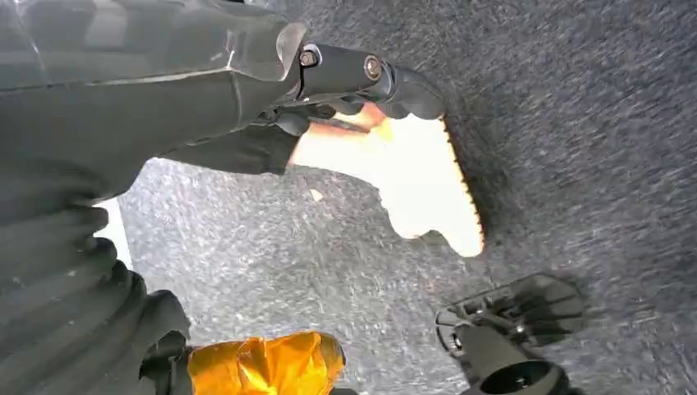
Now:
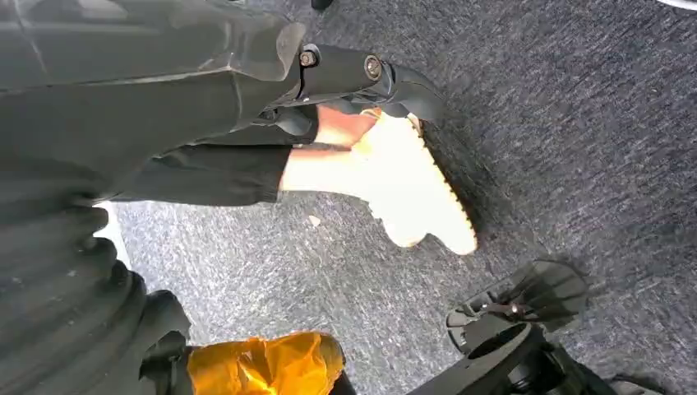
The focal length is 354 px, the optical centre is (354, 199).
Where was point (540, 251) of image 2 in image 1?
[544, 265]
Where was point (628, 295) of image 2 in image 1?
[625, 323]
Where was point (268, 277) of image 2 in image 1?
[260, 244]
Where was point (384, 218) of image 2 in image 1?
[391, 207]
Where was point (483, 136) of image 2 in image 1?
[507, 138]
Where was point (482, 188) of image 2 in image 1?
[496, 191]
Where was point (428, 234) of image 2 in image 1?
[432, 230]
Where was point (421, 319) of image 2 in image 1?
[410, 311]
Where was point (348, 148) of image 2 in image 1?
[367, 130]
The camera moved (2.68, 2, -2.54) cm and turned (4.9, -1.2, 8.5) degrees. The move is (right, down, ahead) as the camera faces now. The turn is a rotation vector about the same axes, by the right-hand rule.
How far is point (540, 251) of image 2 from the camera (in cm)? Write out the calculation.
In image 1: (544, 265)
Lens distortion: small
Without the rotation = (544, 265) rotated by (-4.9, 1.2, -8.5) degrees = (567, 267)
Disparity in x = 567 − 540 = 27 px
Pixels from centre = 567 − 354 = 213 px
Depth = (focal length × move right − pixels from centre × move ahead) ÷ disparity = (354 × 2.68 − 213 × (-2.54)) ÷ 27 = (948.72 − (-541.02)) ÷ 27 = 1489.74 ÷ 27 = 55.2 cm
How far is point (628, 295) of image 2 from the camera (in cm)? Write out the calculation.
In image 1: (625, 323)
Lens distortion: small
Without the rotation = (625, 323) rotated by (-4.9, 1.2, -8.5) degrees = (664, 316)
Disparity in x = 664 − 628 = 36 px
Pixels from centre = 664 − 354 = 310 px
Depth = (focal length × move right − pixels from centre × move ahead) ÷ disparity = (354 × 2.68 − 310 × (-2.54)) ÷ 36 = (948.72 − (-787.4)) ÷ 36 = 1736.12 ÷ 36 = 48.2 cm
